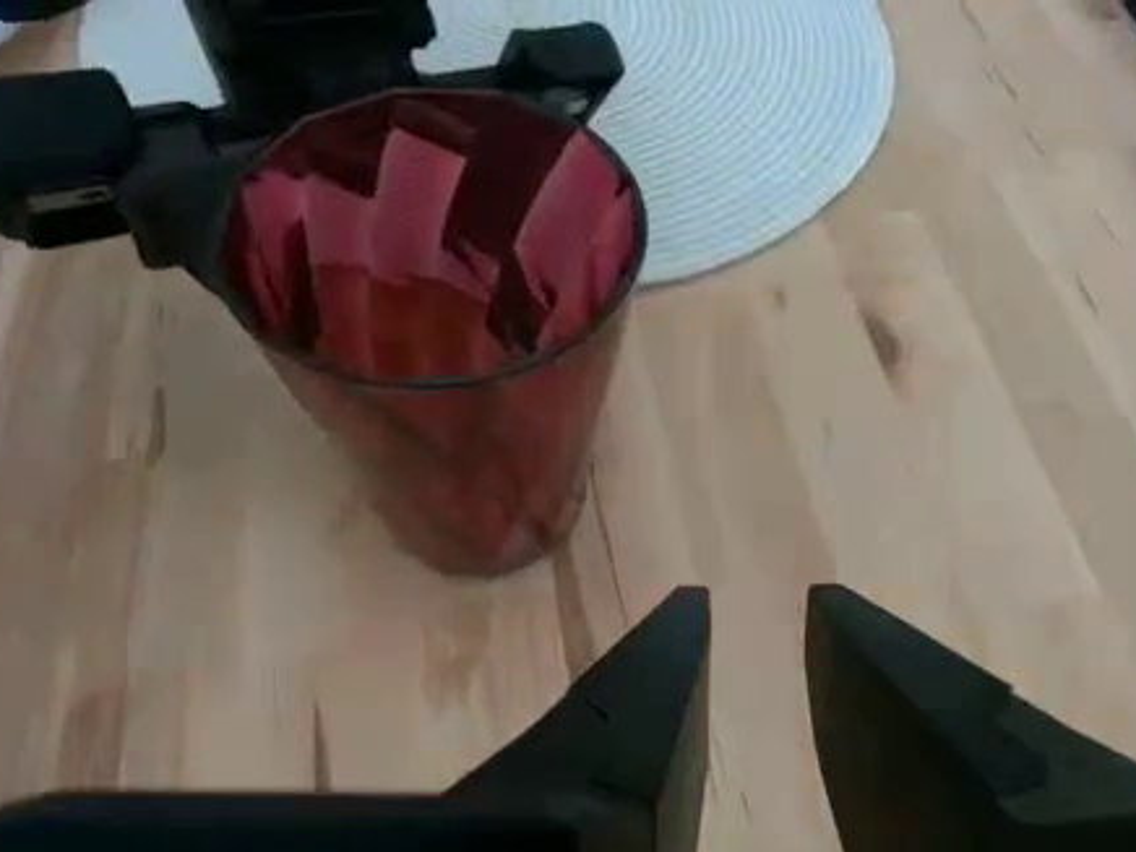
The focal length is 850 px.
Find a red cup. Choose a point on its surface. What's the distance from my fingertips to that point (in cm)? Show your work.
Where the fingertips would meet: pixel (760, 621), depth ≈ 10.9 cm
Red cup: pixel (436, 235), depth ≈ 22.4 cm
Ahead = object depth − fingertip depth = 22.4 − 10.9 = 11.5 cm
Right of the fingertips ≈ -7.4 cm
Down from the fingertips ≈ -8.2 cm
Straight-line distance = √(ahead² + right² + down²) = √(11.5² + (-7.4)² + (-8.2)²) = 15.9 cm
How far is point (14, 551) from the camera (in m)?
0.25
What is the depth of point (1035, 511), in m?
0.29
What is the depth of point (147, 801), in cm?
3.5
